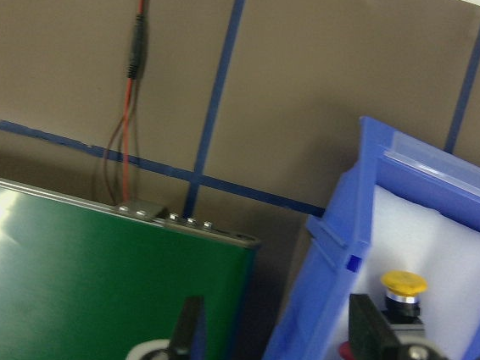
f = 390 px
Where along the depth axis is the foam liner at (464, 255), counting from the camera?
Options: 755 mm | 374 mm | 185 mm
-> 374 mm
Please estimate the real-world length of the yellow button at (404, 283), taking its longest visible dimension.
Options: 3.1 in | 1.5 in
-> 1.5 in
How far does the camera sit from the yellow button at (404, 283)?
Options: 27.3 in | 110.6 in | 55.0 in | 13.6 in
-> 13.6 in
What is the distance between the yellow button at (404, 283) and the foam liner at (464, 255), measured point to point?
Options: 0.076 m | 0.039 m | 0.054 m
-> 0.076 m
